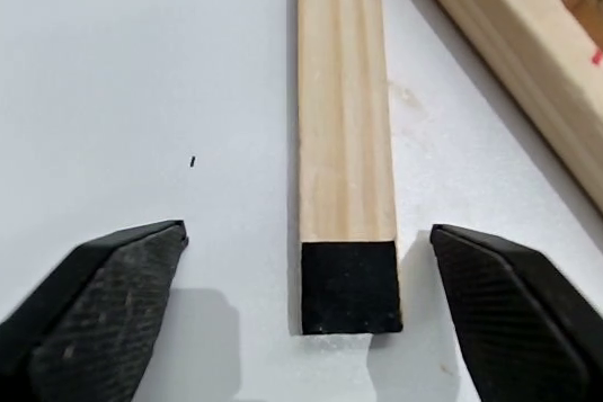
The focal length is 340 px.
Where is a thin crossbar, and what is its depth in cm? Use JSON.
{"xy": [344, 114], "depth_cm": 10.3}
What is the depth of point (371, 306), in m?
0.088
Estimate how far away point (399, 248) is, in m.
0.104
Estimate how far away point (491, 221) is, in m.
0.110
